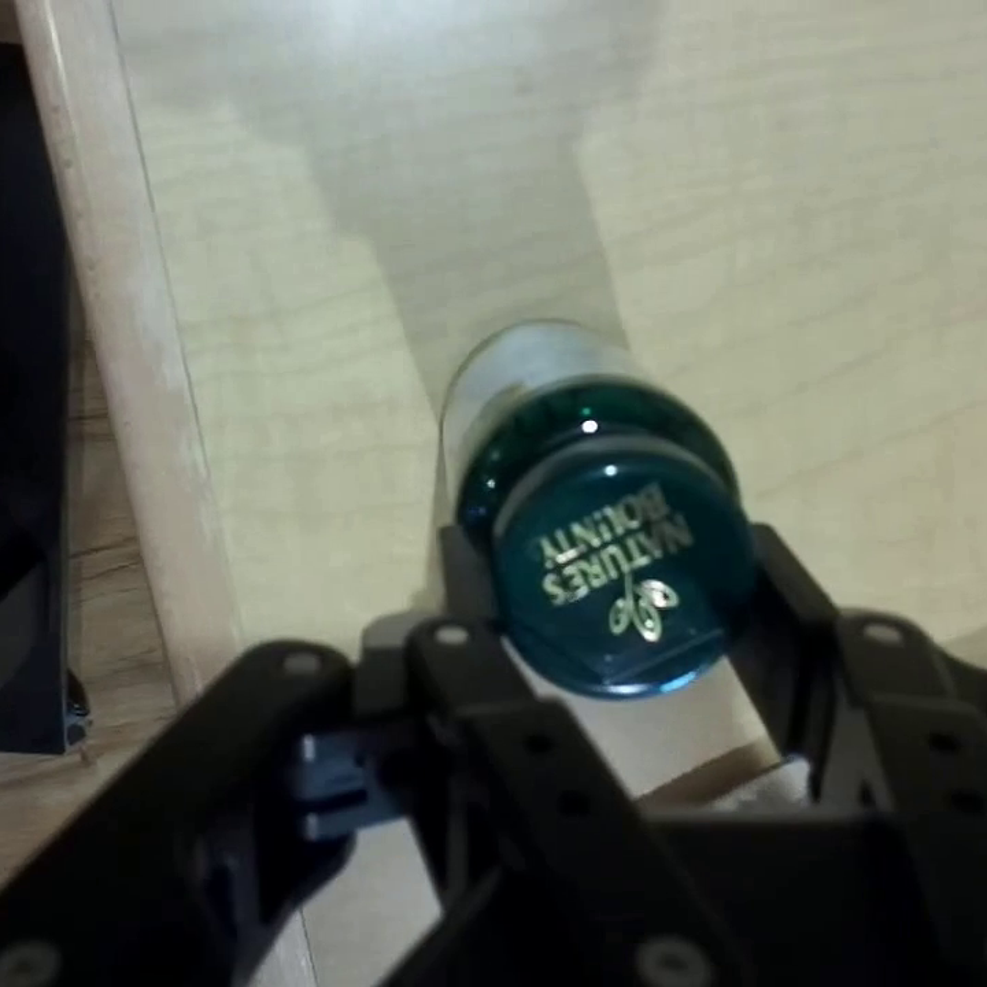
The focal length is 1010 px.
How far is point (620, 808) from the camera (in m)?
0.089
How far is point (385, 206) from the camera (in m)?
0.237
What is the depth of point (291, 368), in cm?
24.5
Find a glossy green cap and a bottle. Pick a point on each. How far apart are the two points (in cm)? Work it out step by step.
Glossy green cap: pixel (623, 543), depth ≈ 14.9 cm
Bottle: pixel (586, 468), depth ≈ 14.9 cm
Gap in the image plane ≈ 1.3 cm
Depth gap = 14.9 − 14.9 = 0.0 cm
Distance = √(gap in the image plane² + depth gap²) = √(1.3² + 0.0²) = 1.3 cm
